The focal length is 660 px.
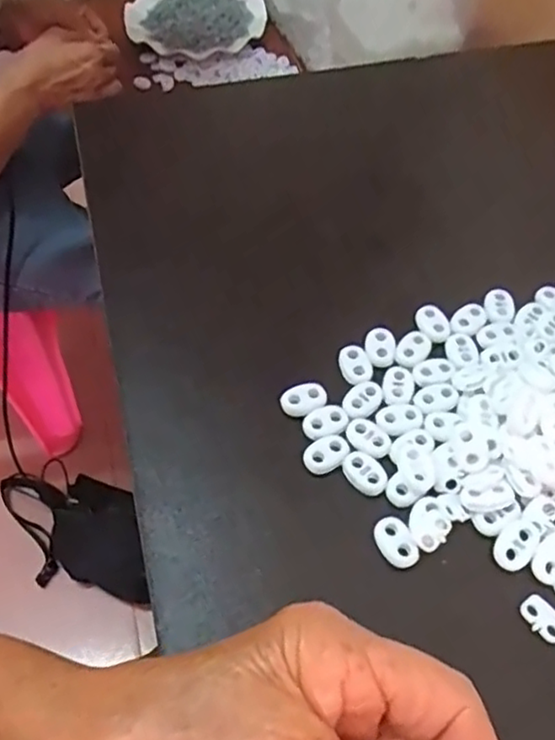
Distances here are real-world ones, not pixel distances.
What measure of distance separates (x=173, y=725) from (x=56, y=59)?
0.696m

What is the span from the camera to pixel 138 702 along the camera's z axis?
17.3 cm

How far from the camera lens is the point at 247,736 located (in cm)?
16.6

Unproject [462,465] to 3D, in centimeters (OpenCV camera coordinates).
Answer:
(8.3, 4.3, 30.0)

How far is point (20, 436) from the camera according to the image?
118.9cm

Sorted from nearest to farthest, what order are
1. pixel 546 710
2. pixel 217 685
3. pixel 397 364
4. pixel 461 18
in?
pixel 217 685 < pixel 546 710 < pixel 397 364 < pixel 461 18

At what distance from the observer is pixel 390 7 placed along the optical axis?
2.514 feet

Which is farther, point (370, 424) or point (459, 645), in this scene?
point (370, 424)

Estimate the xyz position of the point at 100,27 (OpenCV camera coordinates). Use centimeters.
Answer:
(-20.6, -39.8, 78.3)

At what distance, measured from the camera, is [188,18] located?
0.901 meters

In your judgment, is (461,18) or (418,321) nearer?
(418,321)

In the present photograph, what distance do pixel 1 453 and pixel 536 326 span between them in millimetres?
1002

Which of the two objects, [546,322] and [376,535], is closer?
[376,535]

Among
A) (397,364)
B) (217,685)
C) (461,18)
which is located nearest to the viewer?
(217,685)

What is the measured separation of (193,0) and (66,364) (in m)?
0.563

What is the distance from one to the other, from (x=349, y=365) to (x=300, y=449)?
0.055 meters

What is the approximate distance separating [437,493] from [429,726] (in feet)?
0.426

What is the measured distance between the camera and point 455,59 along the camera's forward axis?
0.509 metres

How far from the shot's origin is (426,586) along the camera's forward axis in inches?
10.93

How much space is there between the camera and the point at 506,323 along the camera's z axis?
0.355 meters

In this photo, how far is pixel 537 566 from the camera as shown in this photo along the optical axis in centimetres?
28.1

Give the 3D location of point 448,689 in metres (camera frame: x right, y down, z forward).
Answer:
(0.046, 0.087, 0.178)

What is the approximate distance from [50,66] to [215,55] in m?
0.269
